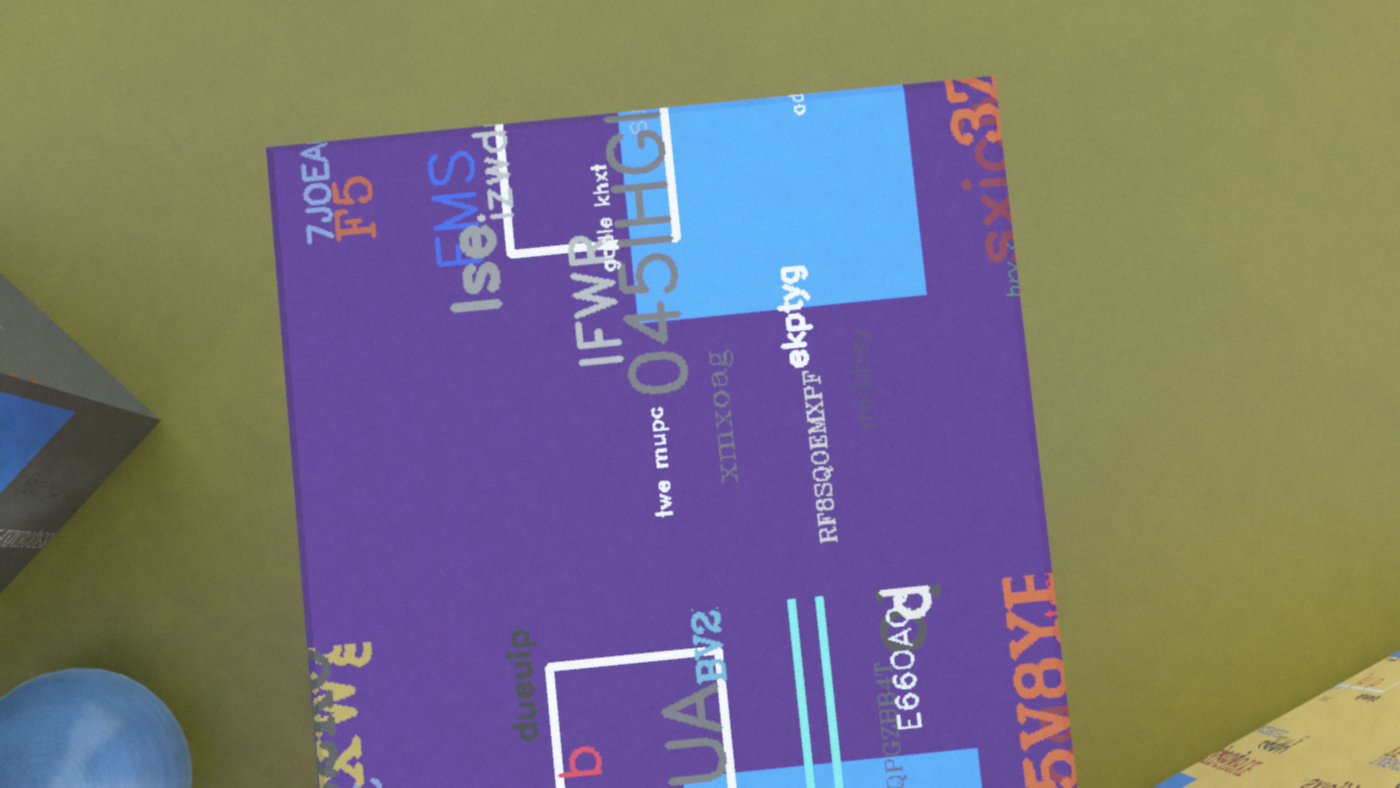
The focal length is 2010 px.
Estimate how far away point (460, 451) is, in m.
0.186
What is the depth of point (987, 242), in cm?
18.8
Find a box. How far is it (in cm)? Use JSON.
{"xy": [670, 451], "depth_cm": 18.6}
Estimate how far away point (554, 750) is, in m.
0.184
